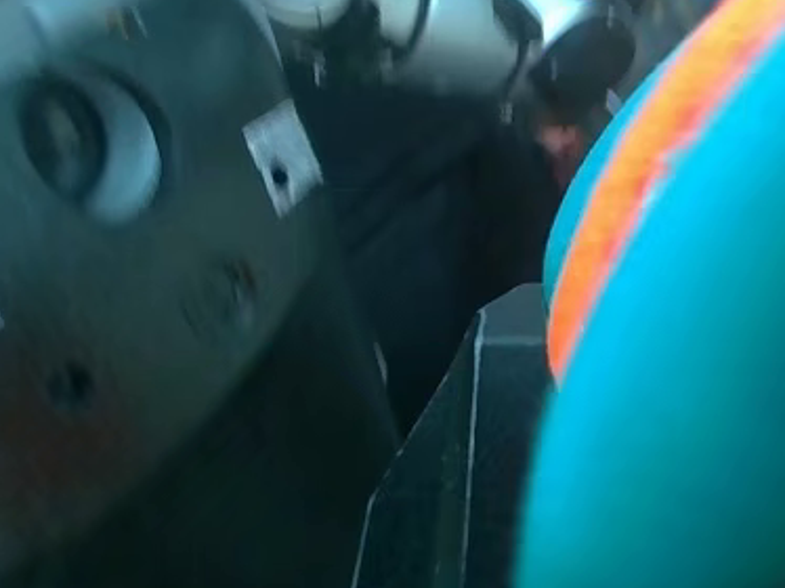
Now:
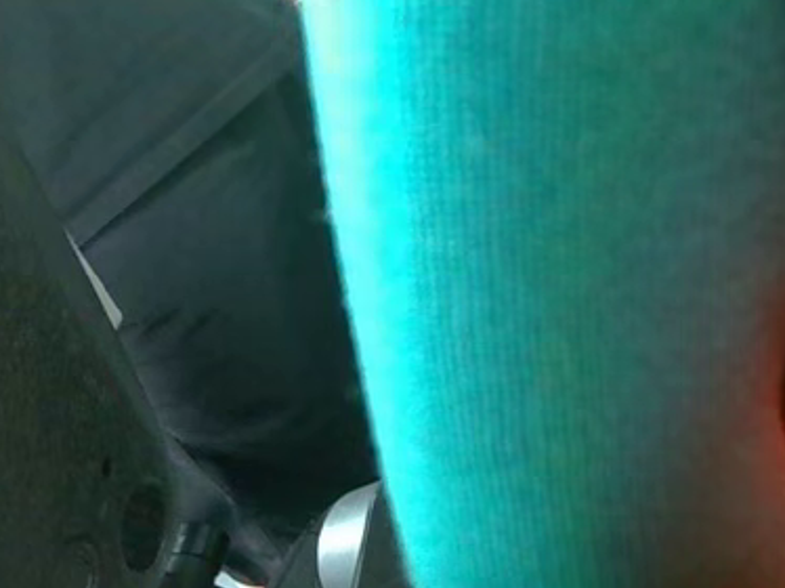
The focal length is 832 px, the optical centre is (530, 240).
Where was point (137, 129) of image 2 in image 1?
[352, 184]
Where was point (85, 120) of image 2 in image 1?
hidden
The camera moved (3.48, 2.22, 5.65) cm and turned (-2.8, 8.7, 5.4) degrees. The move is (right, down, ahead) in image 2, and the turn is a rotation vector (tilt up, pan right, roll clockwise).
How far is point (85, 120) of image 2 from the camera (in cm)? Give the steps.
In image 1: hidden, so can't triangulate
Depth by eye ≈ 62.5 cm
